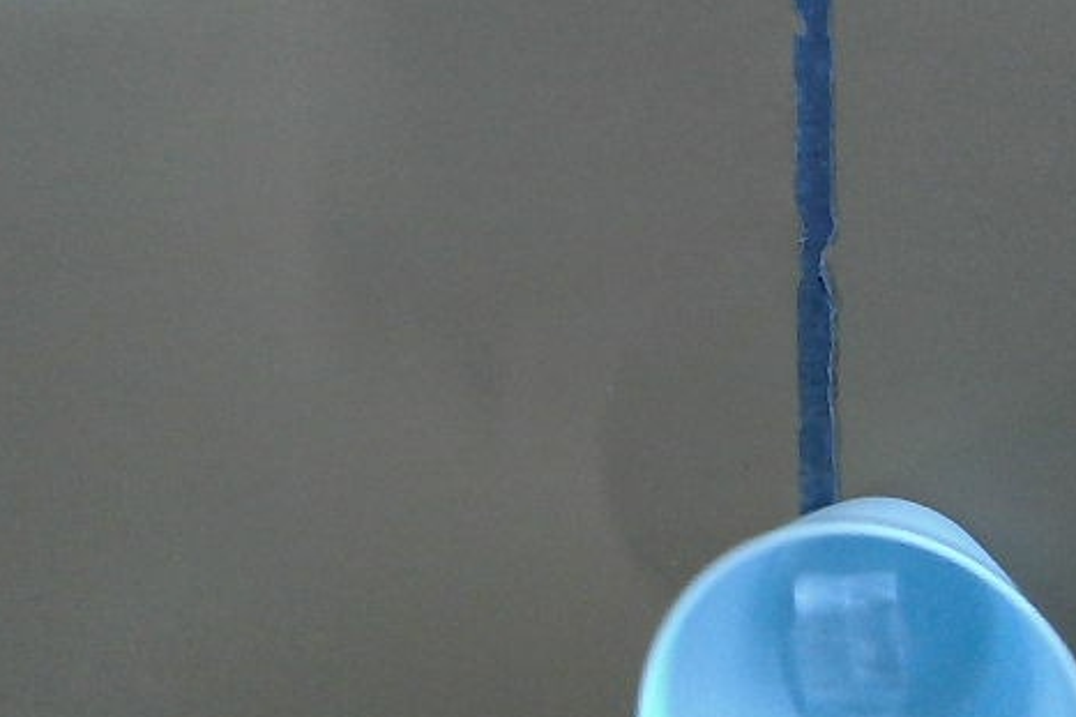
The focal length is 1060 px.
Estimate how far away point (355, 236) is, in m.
0.306
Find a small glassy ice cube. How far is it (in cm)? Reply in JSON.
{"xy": [851, 646], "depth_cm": 24.5}
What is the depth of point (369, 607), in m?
0.301
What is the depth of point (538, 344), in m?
0.288
